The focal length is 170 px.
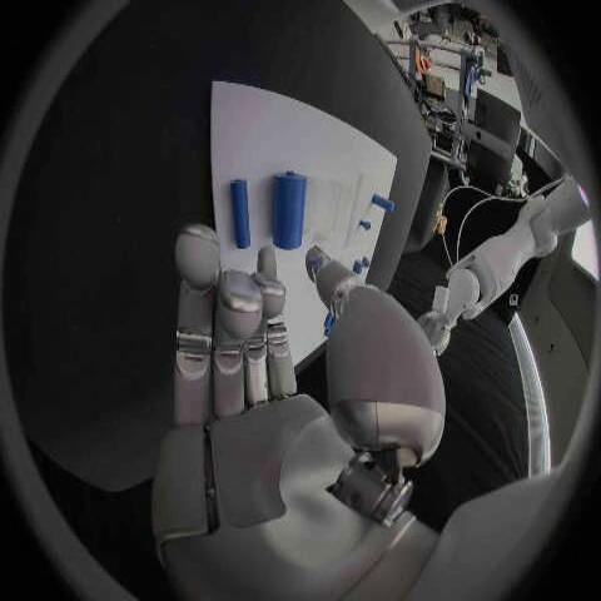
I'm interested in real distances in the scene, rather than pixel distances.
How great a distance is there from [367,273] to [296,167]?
14.47 inches

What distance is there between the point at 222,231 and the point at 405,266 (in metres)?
2.32

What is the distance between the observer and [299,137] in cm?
14.0

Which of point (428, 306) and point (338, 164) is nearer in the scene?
point (338, 164)

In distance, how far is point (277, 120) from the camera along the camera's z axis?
4.70 inches

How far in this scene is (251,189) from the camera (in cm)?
13.9

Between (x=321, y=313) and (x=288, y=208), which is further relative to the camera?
(x=321, y=313)

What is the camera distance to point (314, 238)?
22.3 cm

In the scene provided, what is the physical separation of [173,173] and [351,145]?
0.21 m

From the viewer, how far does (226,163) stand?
0.373 feet

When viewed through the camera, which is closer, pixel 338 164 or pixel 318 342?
pixel 338 164

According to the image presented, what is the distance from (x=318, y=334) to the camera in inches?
15.12

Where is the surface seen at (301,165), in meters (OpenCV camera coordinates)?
(0.007, -0.115, 0.158)

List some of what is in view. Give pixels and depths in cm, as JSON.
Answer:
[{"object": "thick cylinder", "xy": [289, 208], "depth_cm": 14.5}]

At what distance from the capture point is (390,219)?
1.297 ft

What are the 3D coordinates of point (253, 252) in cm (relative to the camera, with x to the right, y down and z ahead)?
(-4.5, -4.1, 17.5)

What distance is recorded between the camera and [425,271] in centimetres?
191.7

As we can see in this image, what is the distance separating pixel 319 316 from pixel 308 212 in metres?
0.19
